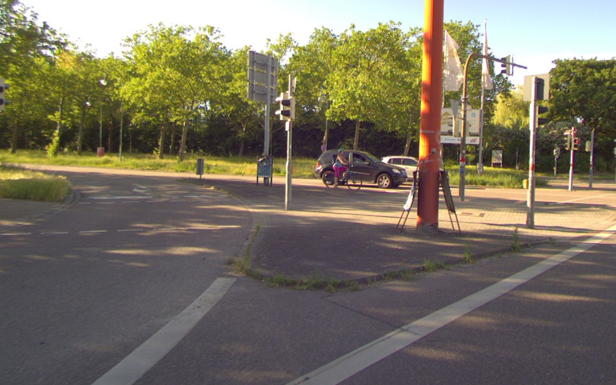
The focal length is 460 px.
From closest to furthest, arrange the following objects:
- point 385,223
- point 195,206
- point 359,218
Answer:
point 385,223, point 359,218, point 195,206

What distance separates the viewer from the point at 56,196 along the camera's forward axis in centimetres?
1367

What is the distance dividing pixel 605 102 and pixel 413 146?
21585mm

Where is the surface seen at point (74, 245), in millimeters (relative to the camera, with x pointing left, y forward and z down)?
(3746, 7465, 811)

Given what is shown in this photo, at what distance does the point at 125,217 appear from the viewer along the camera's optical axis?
418 inches

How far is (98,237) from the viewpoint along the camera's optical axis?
323 inches

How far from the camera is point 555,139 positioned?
54436 millimetres

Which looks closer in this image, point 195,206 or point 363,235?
point 363,235

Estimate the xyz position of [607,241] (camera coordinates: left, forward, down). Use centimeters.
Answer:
(-587, 919, 92)

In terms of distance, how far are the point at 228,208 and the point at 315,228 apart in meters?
3.89

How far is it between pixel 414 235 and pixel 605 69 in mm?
56674

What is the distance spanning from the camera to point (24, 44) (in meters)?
22.2

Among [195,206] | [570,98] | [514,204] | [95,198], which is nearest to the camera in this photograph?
[195,206]

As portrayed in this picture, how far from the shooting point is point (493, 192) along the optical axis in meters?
20.4

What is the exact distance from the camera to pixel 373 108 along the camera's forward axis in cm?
3118

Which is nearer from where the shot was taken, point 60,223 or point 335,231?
point 335,231

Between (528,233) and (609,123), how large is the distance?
50.5 meters

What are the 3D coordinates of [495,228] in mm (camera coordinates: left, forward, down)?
(-4190, 10441, 756)

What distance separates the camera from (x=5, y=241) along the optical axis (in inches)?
305

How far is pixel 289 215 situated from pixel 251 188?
6.24 meters

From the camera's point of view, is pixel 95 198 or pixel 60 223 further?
pixel 95 198

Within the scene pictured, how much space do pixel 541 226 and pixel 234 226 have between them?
7.14 m

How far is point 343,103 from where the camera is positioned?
1178 inches
